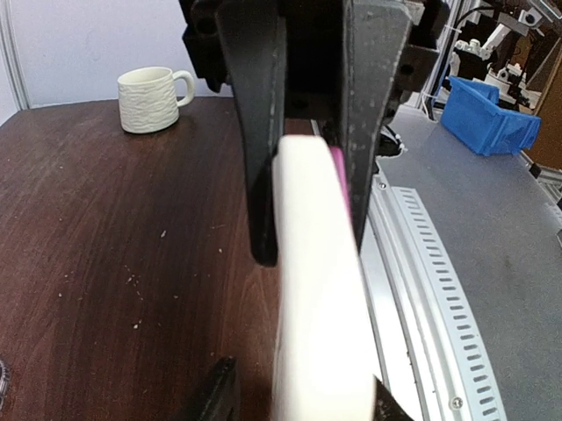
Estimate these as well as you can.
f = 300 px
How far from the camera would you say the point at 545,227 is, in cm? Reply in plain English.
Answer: From the lens, the point at 545,227 is about 37.2 centimeters away.
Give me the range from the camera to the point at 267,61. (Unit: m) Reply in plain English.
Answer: Measured from the camera, the point at 267,61 is 0.073 meters away.
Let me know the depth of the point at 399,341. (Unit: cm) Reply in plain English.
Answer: The camera sees the point at 399,341 at a depth of 22.8 centimeters.
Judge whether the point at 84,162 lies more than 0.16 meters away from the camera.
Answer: yes
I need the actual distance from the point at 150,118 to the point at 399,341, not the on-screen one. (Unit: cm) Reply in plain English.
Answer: The distance from the point at 150,118 to the point at 399,341 is 43.9 centimeters.
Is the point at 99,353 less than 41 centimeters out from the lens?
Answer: yes
